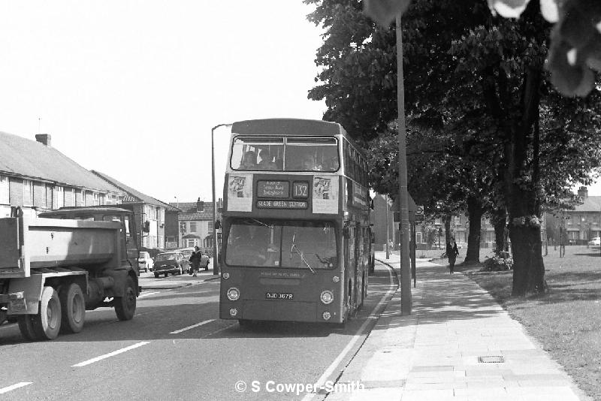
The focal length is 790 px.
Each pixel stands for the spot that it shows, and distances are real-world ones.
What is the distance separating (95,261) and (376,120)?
9057 mm

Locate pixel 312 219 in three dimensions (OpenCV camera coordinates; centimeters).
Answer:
(24, 37, 1541)

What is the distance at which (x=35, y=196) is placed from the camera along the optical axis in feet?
198

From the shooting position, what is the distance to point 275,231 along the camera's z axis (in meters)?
15.6

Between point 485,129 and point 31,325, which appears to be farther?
point 485,129

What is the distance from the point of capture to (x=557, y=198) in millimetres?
38938

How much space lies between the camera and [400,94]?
1856cm

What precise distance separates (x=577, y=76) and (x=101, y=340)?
1381 centimetres

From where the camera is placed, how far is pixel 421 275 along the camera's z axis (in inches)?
1511

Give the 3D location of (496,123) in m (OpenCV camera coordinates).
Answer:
(5.32, -2.09, 21.56)

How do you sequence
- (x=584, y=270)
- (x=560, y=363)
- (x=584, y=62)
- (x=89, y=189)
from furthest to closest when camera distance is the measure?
1. (x=89, y=189)
2. (x=584, y=270)
3. (x=560, y=363)
4. (x=584, y=62)

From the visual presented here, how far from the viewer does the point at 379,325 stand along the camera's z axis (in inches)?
661

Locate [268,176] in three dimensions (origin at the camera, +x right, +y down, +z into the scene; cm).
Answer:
(-62, -48, 1544)

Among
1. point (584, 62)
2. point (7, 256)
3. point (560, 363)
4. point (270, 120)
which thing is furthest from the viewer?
point (270, 120)

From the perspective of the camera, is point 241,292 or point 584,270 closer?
point 241,292

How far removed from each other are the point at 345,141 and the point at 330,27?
613 centimetres

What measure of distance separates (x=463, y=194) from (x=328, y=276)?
2917 cm

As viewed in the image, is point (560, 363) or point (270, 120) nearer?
point (560, 363)

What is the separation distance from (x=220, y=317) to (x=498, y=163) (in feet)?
35.1

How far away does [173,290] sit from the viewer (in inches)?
1331

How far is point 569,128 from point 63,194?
50106 millimetres

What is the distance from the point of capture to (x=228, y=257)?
51.5 ft

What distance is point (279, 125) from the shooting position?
16.0 metres
